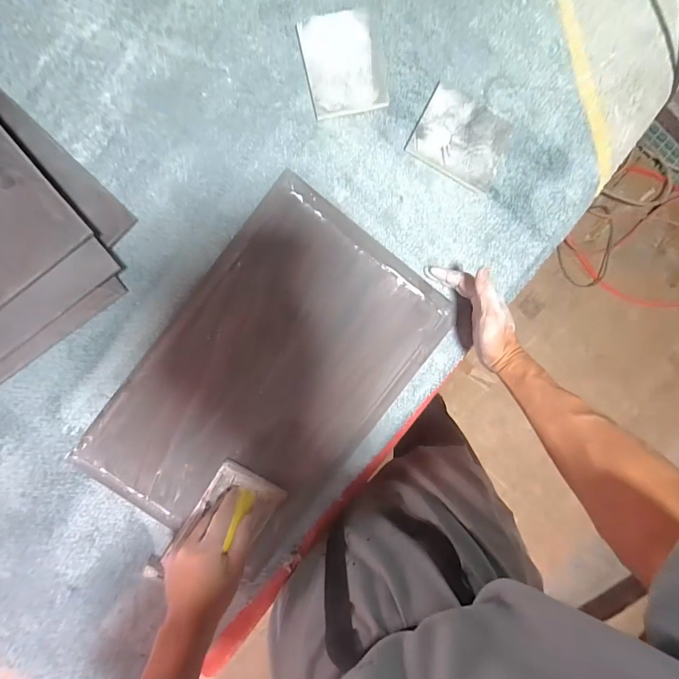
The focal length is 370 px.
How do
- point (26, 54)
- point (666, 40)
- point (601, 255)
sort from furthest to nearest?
point (601, 255) > point (666, 40) > point (26, 54)

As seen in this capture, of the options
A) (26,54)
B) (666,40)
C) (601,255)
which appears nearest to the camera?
(26,54)

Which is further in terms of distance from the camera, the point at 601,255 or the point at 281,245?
the point at 601,255

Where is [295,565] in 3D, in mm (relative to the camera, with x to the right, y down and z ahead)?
(-65, 338, 551)

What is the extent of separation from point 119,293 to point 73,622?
0.476m

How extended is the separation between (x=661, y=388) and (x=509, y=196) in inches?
54.76

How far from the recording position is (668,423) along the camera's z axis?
1.466 metres

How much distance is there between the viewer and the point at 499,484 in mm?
1336

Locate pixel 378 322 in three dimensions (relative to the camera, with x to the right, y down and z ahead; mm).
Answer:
(54, -22, 510)

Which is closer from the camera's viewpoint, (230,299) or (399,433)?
(230,299)

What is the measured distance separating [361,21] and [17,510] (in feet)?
2.613

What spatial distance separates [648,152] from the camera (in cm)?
138.6

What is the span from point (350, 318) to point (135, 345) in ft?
0.956

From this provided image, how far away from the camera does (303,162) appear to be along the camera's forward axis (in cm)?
50.4

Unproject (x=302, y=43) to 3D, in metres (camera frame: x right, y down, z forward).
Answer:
(-0.048, -0.382, 0.484)

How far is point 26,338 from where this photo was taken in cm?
47.4

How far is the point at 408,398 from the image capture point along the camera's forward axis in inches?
21.02

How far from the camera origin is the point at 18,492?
510 millimetres

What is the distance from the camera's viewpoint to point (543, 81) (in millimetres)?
518

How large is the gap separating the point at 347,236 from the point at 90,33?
0.411 metres

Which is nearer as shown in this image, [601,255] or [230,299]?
[230,299]

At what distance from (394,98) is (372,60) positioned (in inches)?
2.08

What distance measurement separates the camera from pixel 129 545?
52.3cm
